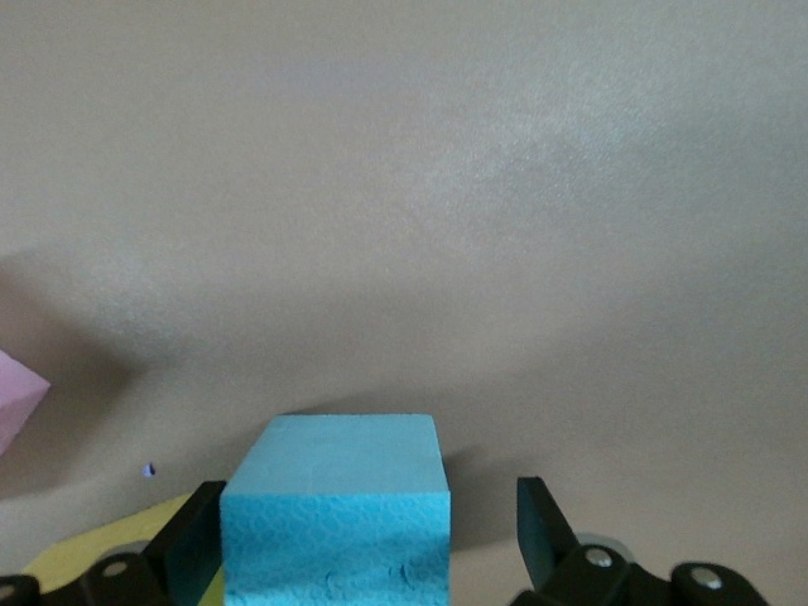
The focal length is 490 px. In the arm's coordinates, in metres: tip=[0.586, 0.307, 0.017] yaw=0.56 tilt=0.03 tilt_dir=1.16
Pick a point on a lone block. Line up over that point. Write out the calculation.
Lone block: pixel (337, 505)
Where the gripper would land: (374, 483)
Error right in the picture: about -0.008 m
Error up in the picture: about 0.013 m, ignoring height (the point only appears below the landing spot because of the viewpoint)
Picture right, in the arm's axes = (cos(yaw), sin(yaw)) = (cos(0.56), sin(0.56)) = (0.847, 0.531)
Picture up, in the arm's axes = (-sin(yaw), cos(yaw)) = (-0.531, 0.847)
Move = error right * picture right + error up * picture up = -0.008 * (0.847, 0.531) + 0.013 * (-0.531, 0.847) = (-0.014, 0.007) m
Goal = tip + move = (0.586, 0.307) + (-0.014, 0.007) = (0.572, 0.314) m
Distance to move = sqrt((-0.014)^2 + 0.007^2) = 0.016 m
Already lined up (within 0.02 m)? 0.016 < 0.02, so yes
